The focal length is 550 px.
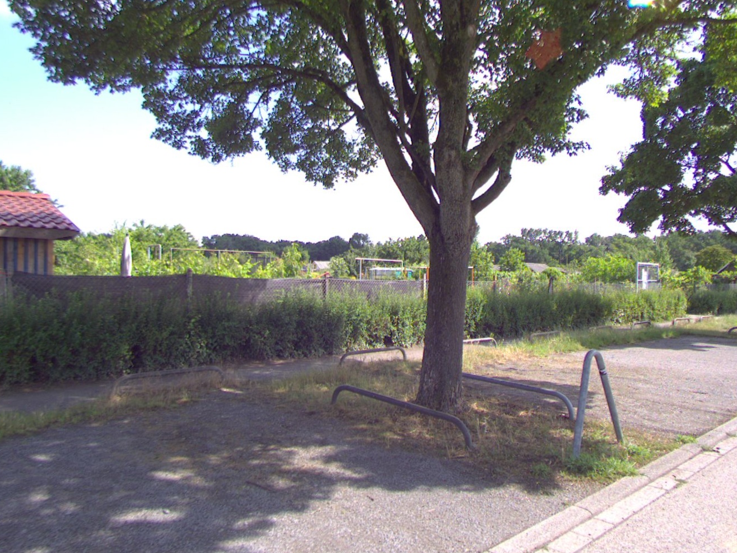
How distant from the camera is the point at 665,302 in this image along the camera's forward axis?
22822mm

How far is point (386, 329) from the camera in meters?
12.4

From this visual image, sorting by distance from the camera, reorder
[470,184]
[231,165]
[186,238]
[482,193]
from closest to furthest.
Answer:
[470,184], [482,193], [231,165], [186,238]

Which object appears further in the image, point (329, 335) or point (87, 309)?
point (329, 335)

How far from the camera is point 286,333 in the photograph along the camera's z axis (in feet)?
33.9

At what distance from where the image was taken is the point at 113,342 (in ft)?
26.5

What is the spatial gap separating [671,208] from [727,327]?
17.0ft

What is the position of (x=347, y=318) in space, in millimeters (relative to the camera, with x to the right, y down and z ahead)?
(-438, 831, 11429)

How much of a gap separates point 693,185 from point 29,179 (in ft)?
141

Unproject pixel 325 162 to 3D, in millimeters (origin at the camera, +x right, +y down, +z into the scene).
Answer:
(-799, -2038, 10176)

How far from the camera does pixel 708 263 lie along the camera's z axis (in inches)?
2005

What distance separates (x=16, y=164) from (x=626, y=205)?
40.4 m

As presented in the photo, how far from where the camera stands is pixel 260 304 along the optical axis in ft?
34.3

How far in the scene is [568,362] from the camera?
10.1 m

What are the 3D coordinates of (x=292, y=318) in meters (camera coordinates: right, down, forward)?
(-1.46, 0.78, 10.51)

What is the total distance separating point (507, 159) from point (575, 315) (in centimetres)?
1289

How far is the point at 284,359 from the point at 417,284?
116 ft

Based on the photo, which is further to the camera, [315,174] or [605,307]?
[605,307]

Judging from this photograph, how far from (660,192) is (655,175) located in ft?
12.7

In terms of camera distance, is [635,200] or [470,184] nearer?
[470,184]

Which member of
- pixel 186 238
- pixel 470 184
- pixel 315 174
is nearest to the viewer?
pixel 470 184

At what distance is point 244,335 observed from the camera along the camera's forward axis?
1006 cm

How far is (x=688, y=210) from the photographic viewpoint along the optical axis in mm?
19122
